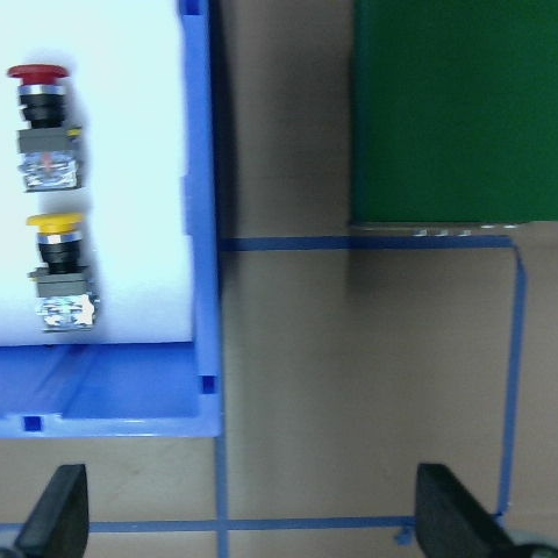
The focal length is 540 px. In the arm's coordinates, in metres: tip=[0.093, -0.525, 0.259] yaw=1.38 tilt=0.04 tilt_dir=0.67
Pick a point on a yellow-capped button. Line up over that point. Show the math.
Yellow-capped button: pixel (52, 223)
Spot straight below the gripper: (224, 309)
Offset right in the picture ≈ -0.112 m
Offset up in the picture ≈ 0.071 m
Picture right, in the arm's axes = (cos(yaw), sin(yaw)) = (cos(1.38), sin(1.38)) = (0.190, 0.982)
Picture up, in the arm's axes = (-sin(yaw), cos(yaw)) = (-0.982, 0.190)
Move = offset right · picture right + offset up · picture up = -0.112 · (0.190, 0.982) + 0.071 · (-0.982, 0.190) = (-0.091, -0.096) m
New position = tip + move = (0.093, -0.525) + (-0.091, -0.096) = (0.002, -0.621) m
Distance to move = √((-0.091)² + (-0.096)²) = 0.132 m
Already lined up (within 0.02 m)? 0.132 ≥ 0.02, so no
